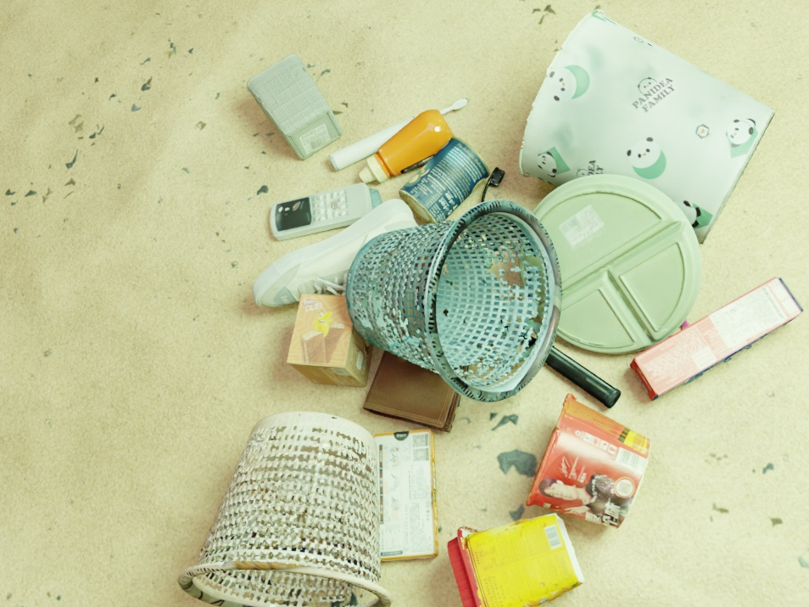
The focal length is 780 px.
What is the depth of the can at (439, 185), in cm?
108.2
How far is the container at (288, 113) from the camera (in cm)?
116.0
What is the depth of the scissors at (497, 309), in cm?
101.9
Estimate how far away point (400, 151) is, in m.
1.090
